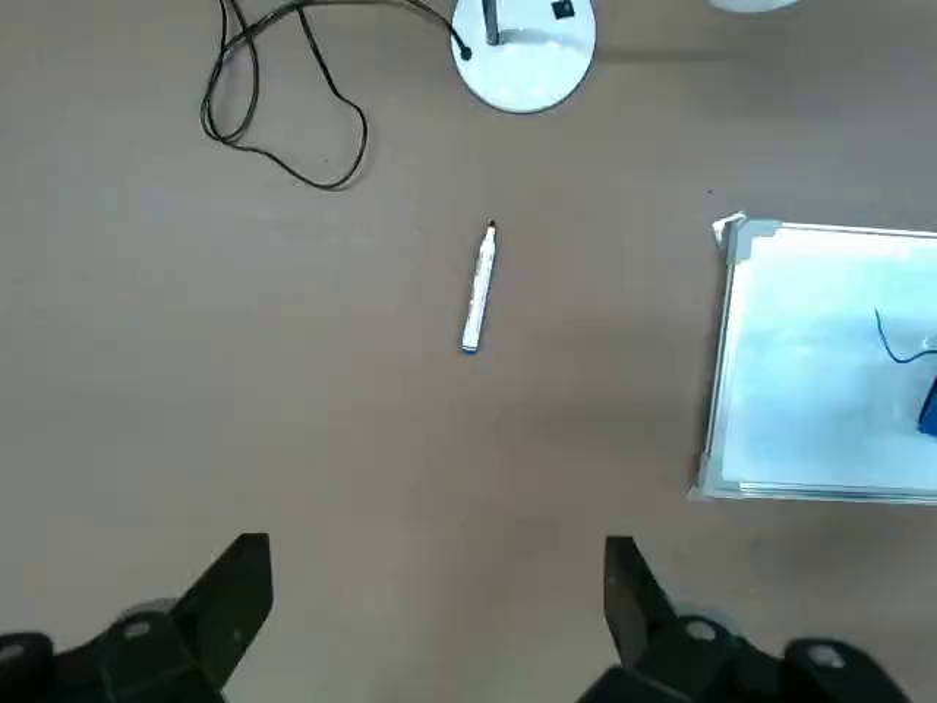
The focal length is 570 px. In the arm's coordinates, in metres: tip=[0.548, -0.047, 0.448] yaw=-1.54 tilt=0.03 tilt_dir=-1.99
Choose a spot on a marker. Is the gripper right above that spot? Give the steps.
Marker: at (486, 252)
Going straight down, the gripper lands at: (457, 348)
Offset right in the picture ≈ 0.031 m
Offset up in the picture ≈ 0.098 m
Picture right, in the arm's axes = (cos(yaw), sin(yaw)) = (cos(-1.54), sin(-1.54)) = (0.031, -1.000)
Picture up, in the arm's axes = (-sin(yaw), cos(yaw)) = (1.000, 0.031)
Move = offset right × picture right + offset up × picture up = 0.031 × (0.031, -1.000) + 0.098 × (1.000, 0.031) = (0.099, -0.028) m
Target = tip + move = (0.548, -0.047) + (0.099, -0.028) = (0.647, -0.075) m
Length of the move = √(0.099² + (-0.028)²) = 0.103 m
Lined up (within 0.02 m)? 0.103 ≥ 0.02, so no
